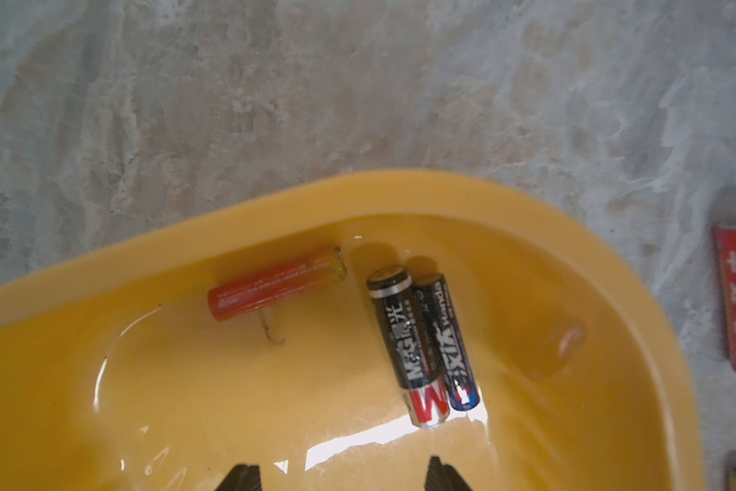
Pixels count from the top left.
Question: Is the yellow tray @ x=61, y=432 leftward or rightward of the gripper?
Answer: left

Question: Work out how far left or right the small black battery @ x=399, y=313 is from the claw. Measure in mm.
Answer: 16mm right

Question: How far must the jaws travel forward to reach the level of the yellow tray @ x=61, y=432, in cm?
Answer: 1.7cm

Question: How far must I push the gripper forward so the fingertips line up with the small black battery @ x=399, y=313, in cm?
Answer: 3.2cm

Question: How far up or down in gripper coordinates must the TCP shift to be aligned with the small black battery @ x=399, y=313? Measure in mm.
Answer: 25mm up

